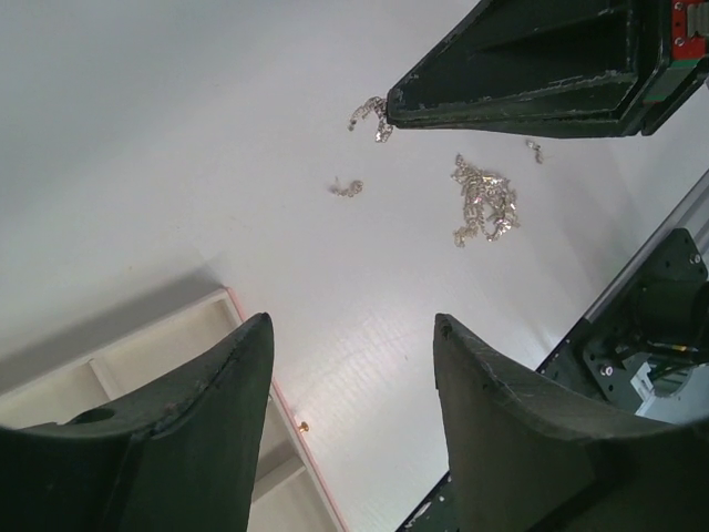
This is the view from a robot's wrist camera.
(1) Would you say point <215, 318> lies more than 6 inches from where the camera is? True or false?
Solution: True
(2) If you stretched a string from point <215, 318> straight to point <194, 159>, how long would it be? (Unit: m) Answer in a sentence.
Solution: The distance separating point <215, 318> and point <194, 159> is roughly 0.106 metres.
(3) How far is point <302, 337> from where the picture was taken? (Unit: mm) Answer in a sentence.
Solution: The depth of point <302, 337> is 343 millimetres.
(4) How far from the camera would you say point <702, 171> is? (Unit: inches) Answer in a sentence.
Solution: Measured from the camera, point <702, 171> is 20.8 inches away.
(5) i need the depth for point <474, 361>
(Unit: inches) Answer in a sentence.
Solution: From the lens, point <474, 361> is about 4.0 inches away.
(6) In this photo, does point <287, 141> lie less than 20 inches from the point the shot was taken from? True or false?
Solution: True
